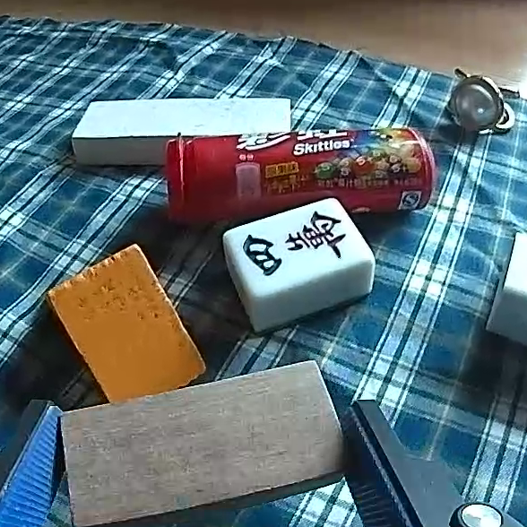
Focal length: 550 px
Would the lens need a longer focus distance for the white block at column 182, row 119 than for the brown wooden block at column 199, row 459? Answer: Yes
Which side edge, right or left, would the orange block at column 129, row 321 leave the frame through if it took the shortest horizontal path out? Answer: Left
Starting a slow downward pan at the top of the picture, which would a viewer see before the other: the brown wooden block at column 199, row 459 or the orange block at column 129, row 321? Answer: The orange block
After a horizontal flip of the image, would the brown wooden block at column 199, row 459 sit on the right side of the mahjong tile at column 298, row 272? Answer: Yes
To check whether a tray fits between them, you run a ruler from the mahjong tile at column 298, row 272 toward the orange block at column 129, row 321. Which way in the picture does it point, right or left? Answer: Left
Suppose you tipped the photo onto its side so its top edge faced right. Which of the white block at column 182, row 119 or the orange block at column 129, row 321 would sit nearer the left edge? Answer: The orange block
